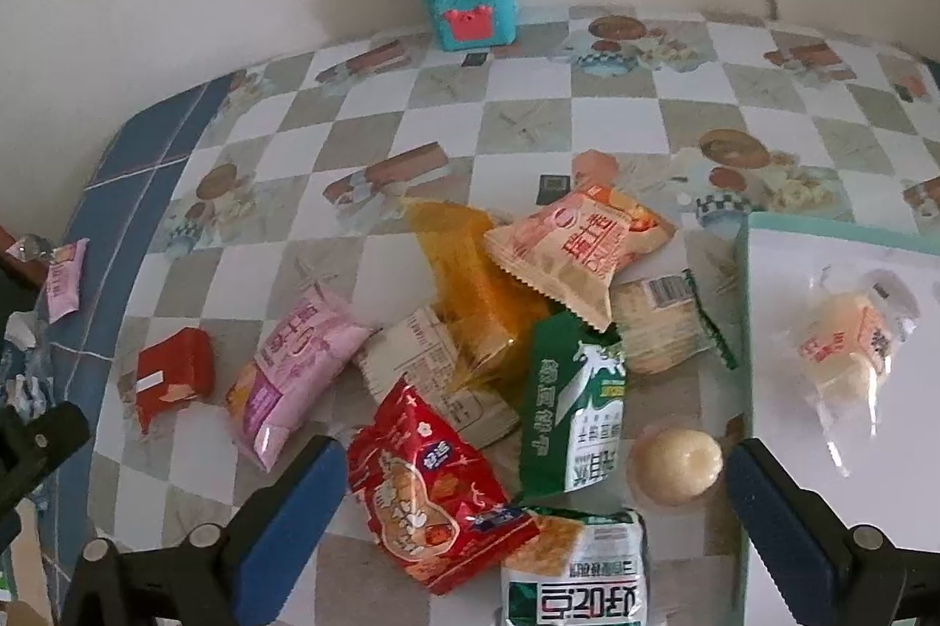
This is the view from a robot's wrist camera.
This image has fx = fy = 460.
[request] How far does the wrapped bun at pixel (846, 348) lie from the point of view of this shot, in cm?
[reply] 17.1 cm
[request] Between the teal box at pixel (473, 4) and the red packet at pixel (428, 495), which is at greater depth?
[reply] the teal box
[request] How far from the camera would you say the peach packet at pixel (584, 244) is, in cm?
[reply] 20.1 cm
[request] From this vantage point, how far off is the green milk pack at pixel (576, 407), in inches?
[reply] 6.8 in
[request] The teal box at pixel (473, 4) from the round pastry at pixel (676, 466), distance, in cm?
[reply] 36.4 cm
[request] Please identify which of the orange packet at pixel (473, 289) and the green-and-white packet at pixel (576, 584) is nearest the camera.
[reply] the green-and-white packet
